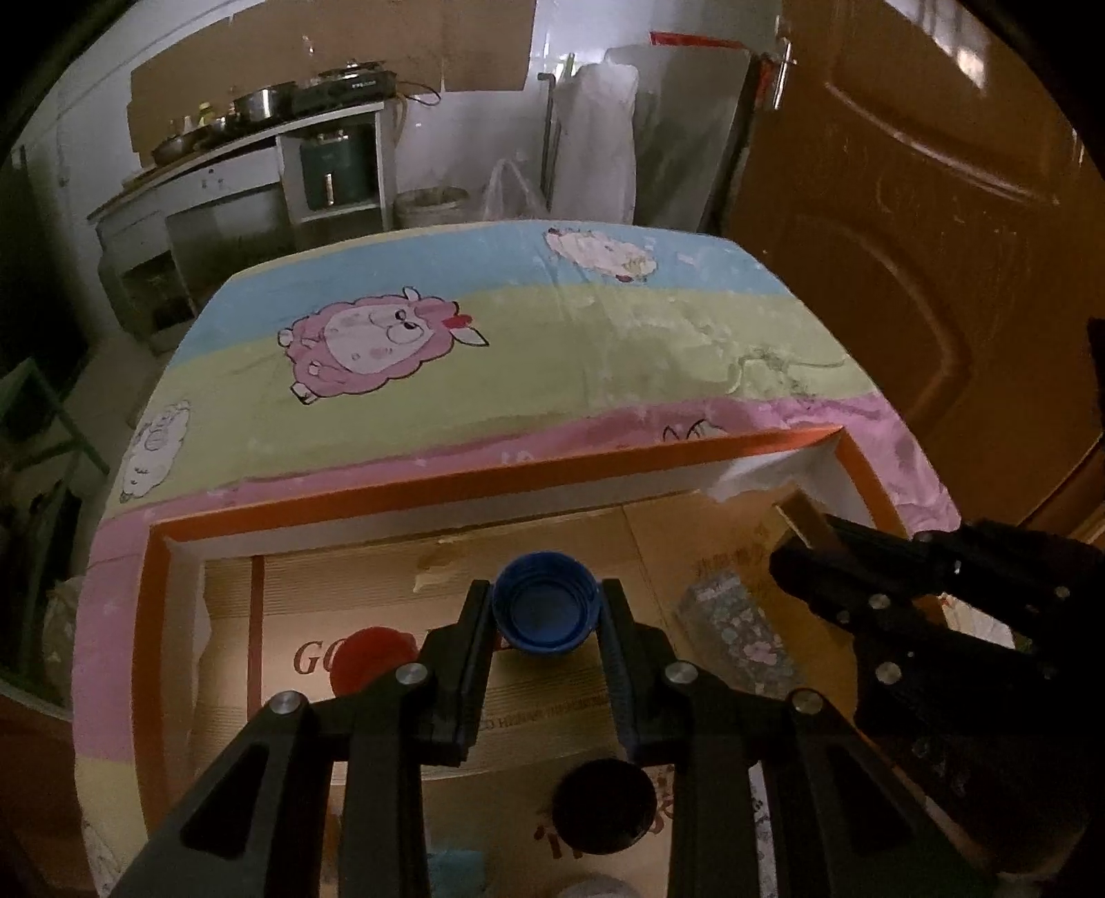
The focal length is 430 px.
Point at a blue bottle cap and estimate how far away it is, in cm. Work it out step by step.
Position in the image: (545, 611)
Edge pixels: (546, 551), (546, 655)
Span in the image = 655 − 551 = 104 px
True span ≈ 3.0 cm
Depth = focal length × true span / span in the image = 430 × 3.0 / 104 = 12.4 cm
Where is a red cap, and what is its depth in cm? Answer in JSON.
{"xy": [369, 653], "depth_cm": 11.2}
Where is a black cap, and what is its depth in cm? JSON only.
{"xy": [604, 805], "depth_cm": 9.0}
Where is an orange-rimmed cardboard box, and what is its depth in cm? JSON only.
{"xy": [483, 480], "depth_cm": 13.5}
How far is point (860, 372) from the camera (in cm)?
26.3
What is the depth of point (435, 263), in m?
0.279
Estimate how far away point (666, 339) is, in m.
0.241
